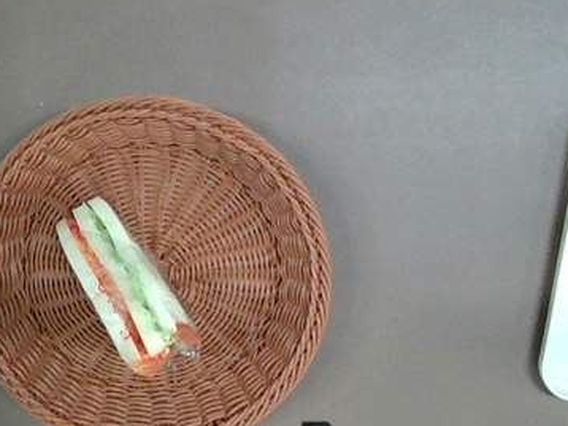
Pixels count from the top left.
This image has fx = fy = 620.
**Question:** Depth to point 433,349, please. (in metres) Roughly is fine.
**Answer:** 0.57 metres

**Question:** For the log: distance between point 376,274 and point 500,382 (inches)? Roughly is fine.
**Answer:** 6 inches

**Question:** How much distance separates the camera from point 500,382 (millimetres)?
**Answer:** 581 millimetres

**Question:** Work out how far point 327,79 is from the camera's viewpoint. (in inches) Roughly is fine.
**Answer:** 21 inches

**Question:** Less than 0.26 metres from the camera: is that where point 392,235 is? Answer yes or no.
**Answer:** No

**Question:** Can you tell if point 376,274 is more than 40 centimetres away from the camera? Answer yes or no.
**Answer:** Yes

